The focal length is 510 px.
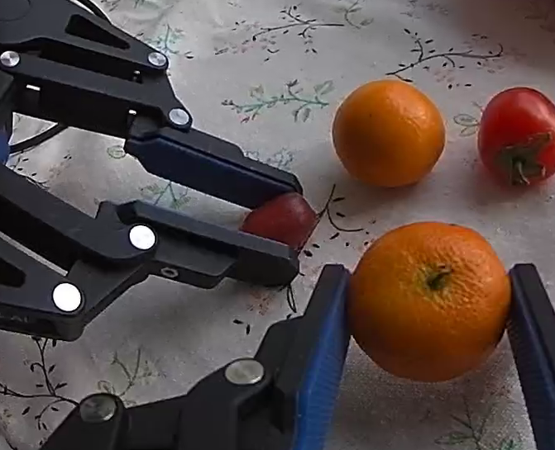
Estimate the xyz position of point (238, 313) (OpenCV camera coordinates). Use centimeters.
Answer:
(-1.3, 2.8, 16.2)

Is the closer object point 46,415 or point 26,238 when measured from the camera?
point 26,238

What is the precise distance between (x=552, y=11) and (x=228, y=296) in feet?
0.693

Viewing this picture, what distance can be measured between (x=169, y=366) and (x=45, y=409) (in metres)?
0.049

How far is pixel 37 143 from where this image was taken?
0.819 feet

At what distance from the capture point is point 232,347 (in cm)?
15.5

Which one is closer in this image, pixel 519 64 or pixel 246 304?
pixel 246 304

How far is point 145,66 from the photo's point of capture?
146 mm

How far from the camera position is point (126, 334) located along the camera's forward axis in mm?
168

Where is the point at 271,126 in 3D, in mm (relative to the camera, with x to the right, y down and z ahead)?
(-3, -41, 213)

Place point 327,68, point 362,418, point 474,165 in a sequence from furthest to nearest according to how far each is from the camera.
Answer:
point 327,68 → point 474,165 → point 362,418

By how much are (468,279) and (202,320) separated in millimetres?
92

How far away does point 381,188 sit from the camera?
6.94 inches

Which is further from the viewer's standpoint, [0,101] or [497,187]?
[497,187]

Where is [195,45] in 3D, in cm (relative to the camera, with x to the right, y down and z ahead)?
(-4.9, -9.6, 27.0)

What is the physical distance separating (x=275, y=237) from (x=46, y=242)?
0.234 ft

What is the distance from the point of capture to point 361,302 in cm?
11.1

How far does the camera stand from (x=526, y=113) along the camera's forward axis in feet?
0.475

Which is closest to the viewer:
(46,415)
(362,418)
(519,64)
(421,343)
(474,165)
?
(421,343)

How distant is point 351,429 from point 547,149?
104mm

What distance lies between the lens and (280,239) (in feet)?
0.526

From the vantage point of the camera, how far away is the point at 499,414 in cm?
11.7

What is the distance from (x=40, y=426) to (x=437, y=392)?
0.414 ft
